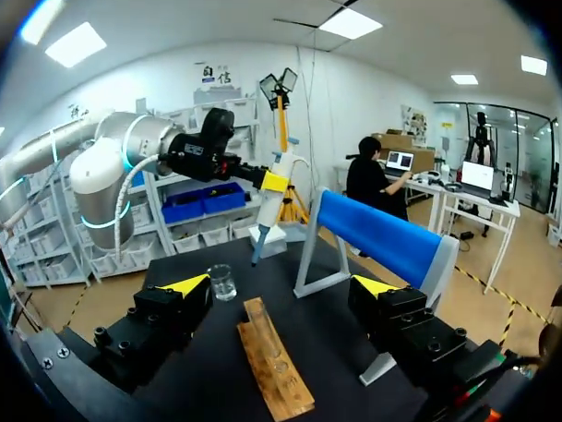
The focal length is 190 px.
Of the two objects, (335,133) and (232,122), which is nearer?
(232,122)

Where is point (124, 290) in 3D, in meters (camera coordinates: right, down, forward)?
(-1.668, 0.850, 1.439)

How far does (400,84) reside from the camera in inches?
118.34

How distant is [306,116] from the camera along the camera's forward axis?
2490 mm

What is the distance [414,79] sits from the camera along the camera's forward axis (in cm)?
300.4

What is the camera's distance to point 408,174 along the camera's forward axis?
1.535m

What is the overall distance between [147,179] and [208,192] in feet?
2.477

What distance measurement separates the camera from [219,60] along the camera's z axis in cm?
181.6

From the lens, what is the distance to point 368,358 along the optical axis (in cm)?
26.2

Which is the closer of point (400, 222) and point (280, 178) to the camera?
point (400, 222)

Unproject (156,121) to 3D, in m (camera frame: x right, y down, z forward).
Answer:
(-0.203, -0.145, 0.245)

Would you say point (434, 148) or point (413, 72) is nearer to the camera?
point (413, 72)

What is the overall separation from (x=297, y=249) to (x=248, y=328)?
0.367 meters

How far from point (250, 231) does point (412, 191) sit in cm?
324.0

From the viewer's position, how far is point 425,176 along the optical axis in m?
1.422

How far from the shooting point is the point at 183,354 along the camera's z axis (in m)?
0.299

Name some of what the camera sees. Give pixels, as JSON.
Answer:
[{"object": "beaker", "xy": [222, 282]}]

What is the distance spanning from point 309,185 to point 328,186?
0.370 metres
